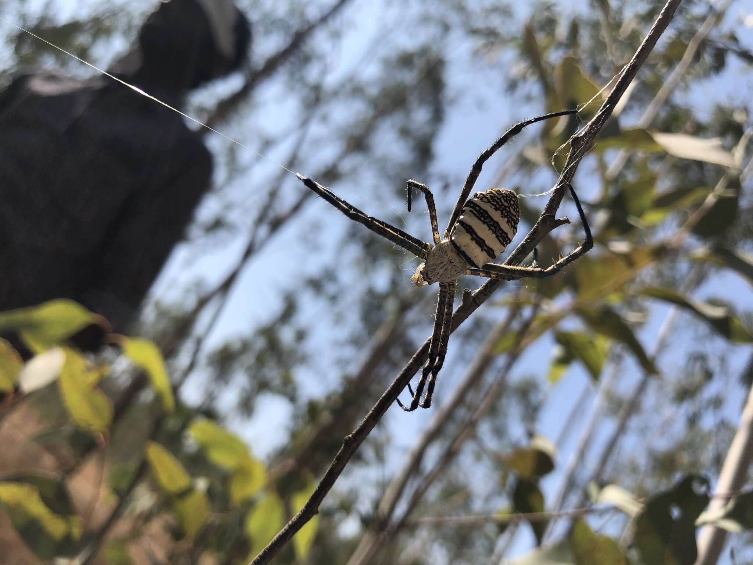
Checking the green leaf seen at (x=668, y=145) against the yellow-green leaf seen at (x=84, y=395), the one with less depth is the green leaf.
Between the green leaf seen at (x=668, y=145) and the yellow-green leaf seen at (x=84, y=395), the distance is 13 inches.
